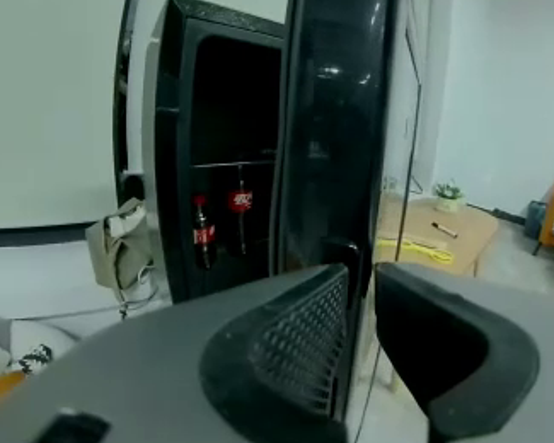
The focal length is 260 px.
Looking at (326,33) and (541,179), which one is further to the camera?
(541,179)

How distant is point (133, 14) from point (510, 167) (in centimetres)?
291.6

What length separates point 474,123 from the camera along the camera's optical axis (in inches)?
66.77

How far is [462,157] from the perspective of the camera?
5.779 ft

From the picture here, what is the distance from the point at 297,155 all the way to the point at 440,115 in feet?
5.94

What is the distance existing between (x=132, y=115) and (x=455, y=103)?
1.97 m

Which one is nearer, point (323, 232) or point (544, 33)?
point (323, 232)

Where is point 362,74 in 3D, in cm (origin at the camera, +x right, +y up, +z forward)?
(3.1, 5.6, 8.4)

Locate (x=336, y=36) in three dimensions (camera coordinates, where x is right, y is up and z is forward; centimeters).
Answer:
(2.0, 7.3, 8.3)

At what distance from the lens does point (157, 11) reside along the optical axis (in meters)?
0.72

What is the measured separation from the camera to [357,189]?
10.3cm

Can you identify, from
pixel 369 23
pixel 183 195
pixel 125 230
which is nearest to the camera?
pixel 369 23

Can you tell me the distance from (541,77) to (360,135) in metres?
2.74

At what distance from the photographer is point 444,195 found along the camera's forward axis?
113.9cm

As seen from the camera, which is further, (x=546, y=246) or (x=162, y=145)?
(x=546, y=246)

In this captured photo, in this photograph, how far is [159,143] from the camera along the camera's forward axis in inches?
9.46

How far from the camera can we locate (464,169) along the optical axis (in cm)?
185.3

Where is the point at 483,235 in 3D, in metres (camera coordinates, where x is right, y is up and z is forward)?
(0.880, -0.123, 0.926)

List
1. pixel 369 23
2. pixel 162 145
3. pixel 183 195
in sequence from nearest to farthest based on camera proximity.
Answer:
1. pixel 369 23
2. pixel 162 145
3. pixel 183 195

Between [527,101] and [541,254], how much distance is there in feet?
4.60

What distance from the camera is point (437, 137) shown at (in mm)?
1470

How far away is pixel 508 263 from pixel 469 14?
1.97 meters

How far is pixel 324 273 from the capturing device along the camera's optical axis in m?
0.11
